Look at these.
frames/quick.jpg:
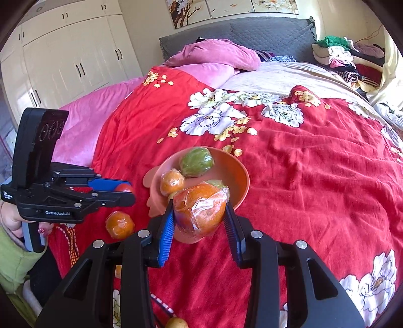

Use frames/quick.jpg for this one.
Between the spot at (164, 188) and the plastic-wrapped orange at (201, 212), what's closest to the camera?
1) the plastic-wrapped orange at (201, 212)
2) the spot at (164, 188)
1

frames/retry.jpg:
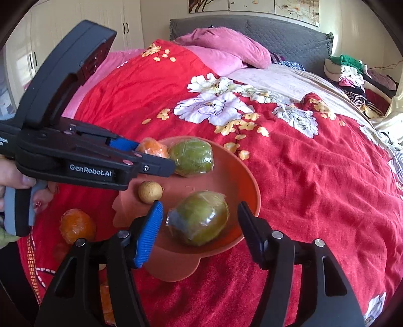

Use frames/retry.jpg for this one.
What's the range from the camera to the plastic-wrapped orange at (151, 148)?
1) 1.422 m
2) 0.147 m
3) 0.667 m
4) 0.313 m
2

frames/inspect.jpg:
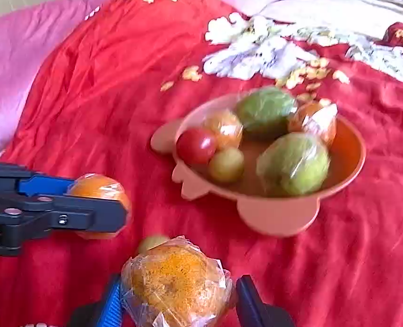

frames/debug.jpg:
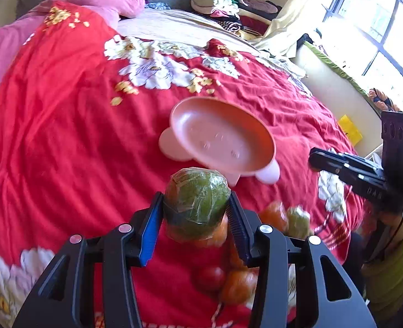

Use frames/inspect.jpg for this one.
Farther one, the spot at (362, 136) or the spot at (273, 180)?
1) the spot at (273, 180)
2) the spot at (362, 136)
2

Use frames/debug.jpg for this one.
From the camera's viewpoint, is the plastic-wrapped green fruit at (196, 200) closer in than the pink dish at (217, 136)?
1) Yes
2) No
1

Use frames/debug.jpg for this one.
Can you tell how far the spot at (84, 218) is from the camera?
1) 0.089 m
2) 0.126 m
2

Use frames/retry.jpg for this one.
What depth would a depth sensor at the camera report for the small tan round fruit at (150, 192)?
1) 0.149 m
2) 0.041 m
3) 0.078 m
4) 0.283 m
1

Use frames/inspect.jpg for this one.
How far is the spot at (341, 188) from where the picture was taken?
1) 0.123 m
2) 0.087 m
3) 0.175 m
3

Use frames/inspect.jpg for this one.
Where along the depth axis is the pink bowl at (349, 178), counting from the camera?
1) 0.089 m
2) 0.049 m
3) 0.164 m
3

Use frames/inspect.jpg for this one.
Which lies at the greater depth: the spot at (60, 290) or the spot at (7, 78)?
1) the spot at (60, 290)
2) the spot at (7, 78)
2

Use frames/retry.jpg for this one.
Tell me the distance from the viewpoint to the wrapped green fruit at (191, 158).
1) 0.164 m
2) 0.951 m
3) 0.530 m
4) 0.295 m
1

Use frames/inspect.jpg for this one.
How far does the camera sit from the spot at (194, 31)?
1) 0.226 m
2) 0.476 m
2

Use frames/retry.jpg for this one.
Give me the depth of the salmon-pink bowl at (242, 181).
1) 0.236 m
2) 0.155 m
2

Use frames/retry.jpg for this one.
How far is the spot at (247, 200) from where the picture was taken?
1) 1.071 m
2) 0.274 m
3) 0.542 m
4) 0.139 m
4

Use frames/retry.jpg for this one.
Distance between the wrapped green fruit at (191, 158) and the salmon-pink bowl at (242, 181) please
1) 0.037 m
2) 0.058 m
2

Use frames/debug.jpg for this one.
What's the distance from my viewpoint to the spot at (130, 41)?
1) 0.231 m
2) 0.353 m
2

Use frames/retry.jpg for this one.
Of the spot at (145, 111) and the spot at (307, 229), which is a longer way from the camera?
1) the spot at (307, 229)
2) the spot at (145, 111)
2

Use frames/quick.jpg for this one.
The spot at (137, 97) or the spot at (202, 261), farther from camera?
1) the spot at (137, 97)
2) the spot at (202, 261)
1

